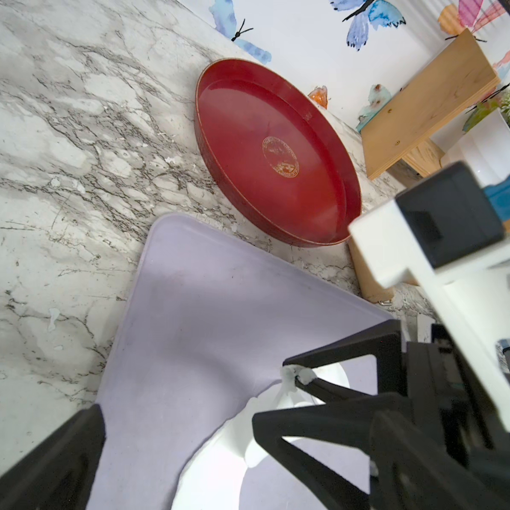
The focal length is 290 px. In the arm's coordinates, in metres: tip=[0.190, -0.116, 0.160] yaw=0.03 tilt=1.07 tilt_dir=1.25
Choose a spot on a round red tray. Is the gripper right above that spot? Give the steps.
Round red tray: pixel (273, 152)
Spot straight below the gripper: (126, 428)
Gap right in the picture ≈ 0.154 m
Gap up in the picture ≈ 0.342 m
Picture right, in the arm's axes = (cos(yaw), sin(yaw)) = (cos(0.03), sin(0.03)) = (1.000, 0.030)
Picture up, in the arm's axes = (-sin(yaw), cos(yaw)) = (-0.030, 1.000)
Move = gap right × picture right + gap up × picture up = 0.154 × (1.000, 0.030) + 0.342 × (-0.030, 1.000) = (0.144, 0.347) m
New position = tip + move = (0.190, -0.116) + (0.144, 0.347) = (0.334, 0.231) m
Distance to move = √(0.144² + 0.347²) = 0.376 m
Lined up (within 0.02 m)? 0.376 ≥ 0.02, so no
